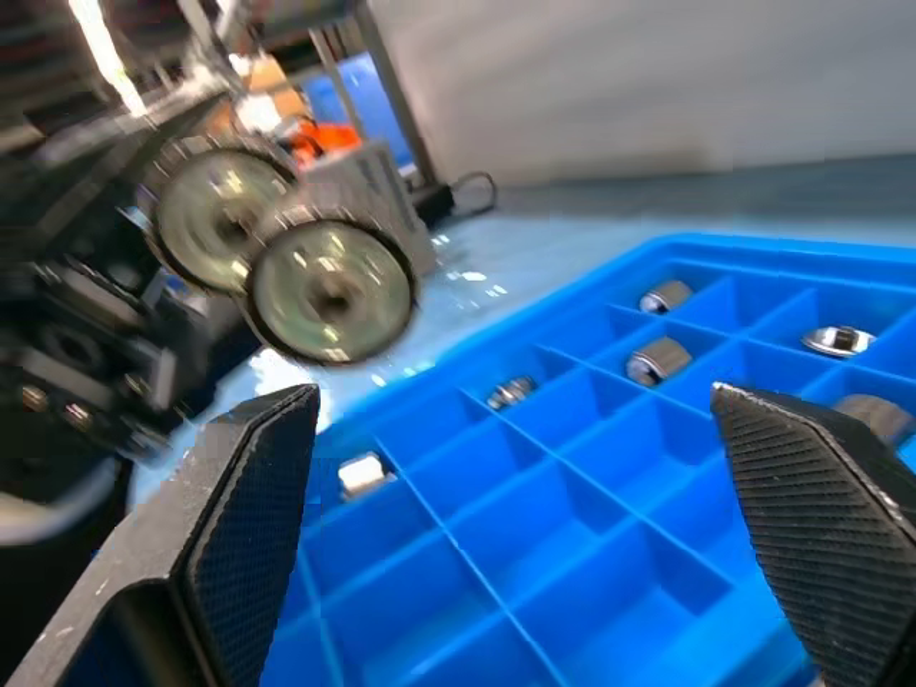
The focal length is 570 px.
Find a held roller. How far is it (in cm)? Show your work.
Position in the image: (329, 288)
Opposite edges: (329, 183), (329, 364)
Apparent size = 364 - 183 = 181 px
Real size ~ 3.9 cm
Distance = focal length * real size / apparent size = 570 * 3.9 / 181 = 12.3 cm
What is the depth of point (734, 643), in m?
0.127
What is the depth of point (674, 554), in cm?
18.2
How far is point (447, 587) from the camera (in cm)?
22.3
